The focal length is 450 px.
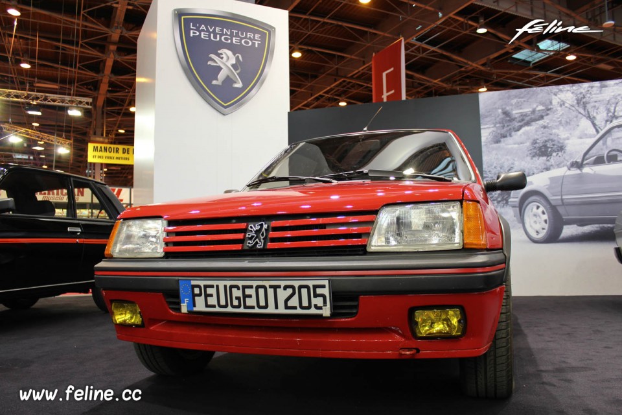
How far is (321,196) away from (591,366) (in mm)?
1714

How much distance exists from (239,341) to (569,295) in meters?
4.62

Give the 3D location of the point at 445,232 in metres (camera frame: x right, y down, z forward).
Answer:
(0.41, 0.08, 1.38)

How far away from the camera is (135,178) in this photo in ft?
19.2

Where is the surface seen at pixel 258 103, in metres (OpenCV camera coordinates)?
(-0.63, -1.25, 5.38)

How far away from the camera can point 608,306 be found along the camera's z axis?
4066 millimetres

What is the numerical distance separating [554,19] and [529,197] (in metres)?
8.28

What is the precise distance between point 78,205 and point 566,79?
17.4 metres

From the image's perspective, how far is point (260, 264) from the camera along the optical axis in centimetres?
143

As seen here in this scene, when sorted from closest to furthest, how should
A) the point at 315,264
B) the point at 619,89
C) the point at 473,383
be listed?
1. the point at 315,264
2. the point at 473,383
3. the point at 619,89

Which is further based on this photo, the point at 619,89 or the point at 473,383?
the point at 619,89

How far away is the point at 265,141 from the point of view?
5434 millimetres

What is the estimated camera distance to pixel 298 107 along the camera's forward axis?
62.5 ft

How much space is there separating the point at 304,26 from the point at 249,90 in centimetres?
740

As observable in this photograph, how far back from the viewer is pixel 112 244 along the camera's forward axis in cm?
179

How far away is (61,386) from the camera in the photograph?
6.65ft

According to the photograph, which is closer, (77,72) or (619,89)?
(619,89)

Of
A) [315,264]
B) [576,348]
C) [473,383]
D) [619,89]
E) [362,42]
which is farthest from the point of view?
[362,42]

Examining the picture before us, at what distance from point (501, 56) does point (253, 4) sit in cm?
1117

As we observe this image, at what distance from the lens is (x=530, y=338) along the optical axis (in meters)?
2.84

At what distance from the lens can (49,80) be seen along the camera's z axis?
610 inches

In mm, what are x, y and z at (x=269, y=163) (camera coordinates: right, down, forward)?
(-249, -265, 2713)

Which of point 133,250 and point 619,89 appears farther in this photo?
point 619,89
